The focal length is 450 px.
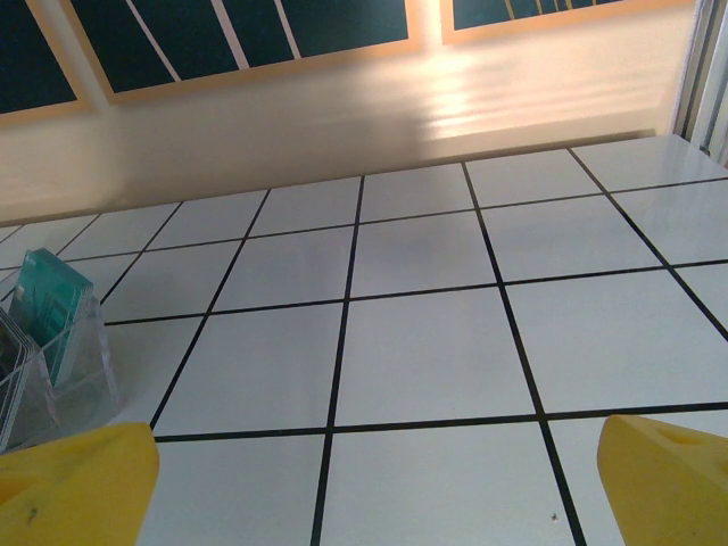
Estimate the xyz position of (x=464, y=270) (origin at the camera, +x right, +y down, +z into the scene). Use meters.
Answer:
(0.068, -0.005, 0.304)

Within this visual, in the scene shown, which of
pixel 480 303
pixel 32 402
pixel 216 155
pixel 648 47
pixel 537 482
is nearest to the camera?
pixel 537 482

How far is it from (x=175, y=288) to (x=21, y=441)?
0.148 metres

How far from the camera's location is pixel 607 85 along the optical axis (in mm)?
432

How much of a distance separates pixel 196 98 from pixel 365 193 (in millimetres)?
209

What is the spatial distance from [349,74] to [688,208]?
31.3 cm

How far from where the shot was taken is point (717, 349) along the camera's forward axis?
0.716 feet

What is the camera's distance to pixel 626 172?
37.3 centimetres

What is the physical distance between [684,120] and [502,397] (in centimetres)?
39.1

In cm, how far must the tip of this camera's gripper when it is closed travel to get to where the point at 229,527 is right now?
13.4

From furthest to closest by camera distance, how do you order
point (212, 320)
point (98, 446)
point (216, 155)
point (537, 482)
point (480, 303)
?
point (216, 155) > point (212, 320) > point (480, 303) > point (537, 482) > point (98, 446)

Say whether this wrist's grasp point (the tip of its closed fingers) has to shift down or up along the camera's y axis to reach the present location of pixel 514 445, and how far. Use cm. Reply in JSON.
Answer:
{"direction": "down", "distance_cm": 3.9}

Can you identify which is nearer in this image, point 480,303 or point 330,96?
point 480,303

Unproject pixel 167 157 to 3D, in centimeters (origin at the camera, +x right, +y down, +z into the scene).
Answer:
(-21.8, -13.4, 49.8)

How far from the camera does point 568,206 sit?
1.135 ft

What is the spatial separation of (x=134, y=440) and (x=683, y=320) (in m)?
0.262

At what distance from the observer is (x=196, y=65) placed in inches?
17.51

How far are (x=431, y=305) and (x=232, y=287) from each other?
15.1 centimetres

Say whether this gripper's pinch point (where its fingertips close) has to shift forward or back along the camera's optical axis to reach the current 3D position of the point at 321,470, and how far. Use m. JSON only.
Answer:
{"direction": "forward", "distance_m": 0.110}

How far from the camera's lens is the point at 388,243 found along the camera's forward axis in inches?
13.65

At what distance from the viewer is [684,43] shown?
1.342ft

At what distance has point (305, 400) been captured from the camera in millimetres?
237

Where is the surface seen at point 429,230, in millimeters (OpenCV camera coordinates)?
(52, -37, 354)

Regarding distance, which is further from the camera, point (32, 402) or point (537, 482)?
point (32, 402)

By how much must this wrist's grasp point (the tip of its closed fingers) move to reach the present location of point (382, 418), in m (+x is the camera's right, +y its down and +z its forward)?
(0.007, 0.034, 0.128)

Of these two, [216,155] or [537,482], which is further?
[216,155]

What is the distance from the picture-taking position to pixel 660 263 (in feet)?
0.906
